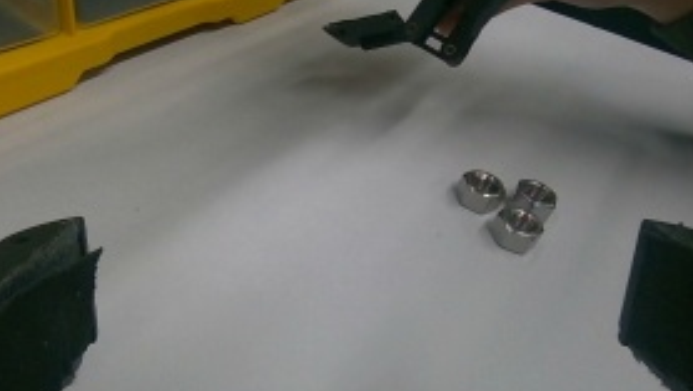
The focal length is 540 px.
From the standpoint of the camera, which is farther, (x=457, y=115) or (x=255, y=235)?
(x=457, y=115)

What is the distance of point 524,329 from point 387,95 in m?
0.180

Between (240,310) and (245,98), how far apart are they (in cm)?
15.0

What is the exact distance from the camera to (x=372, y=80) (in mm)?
365

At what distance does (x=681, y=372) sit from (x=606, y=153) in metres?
0.311

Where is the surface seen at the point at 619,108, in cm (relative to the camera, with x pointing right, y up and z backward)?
(20.2, 6.5, -41.7)

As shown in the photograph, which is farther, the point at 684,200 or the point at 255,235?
the point at 684,200

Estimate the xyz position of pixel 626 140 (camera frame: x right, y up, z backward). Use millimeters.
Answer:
(190, 37, -380)

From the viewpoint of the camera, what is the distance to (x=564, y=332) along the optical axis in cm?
23.6

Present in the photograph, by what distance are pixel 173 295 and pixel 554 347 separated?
0.156m

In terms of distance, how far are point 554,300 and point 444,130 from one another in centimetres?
12.9

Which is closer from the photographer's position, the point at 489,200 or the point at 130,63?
the point at 489,200

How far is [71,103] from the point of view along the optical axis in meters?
0.274

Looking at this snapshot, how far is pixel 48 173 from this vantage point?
0.234 metres

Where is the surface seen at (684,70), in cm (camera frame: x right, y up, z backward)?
(30.1, 11.2, -50.5)

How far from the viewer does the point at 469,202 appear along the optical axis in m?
0.282

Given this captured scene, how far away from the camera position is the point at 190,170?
25.7cm

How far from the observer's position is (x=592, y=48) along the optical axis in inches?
19.71

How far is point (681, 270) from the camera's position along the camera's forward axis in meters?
0.080

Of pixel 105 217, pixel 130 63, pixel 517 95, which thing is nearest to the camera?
pixel 105 217

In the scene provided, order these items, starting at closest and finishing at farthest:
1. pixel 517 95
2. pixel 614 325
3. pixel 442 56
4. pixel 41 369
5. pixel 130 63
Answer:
1. pixel 41 369
2. pixel 614 325
3. pixel 442 56
4. pixel 130 63
5. pixel 517 95

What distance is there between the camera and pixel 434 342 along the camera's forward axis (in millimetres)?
215

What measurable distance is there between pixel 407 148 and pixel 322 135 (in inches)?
1.96
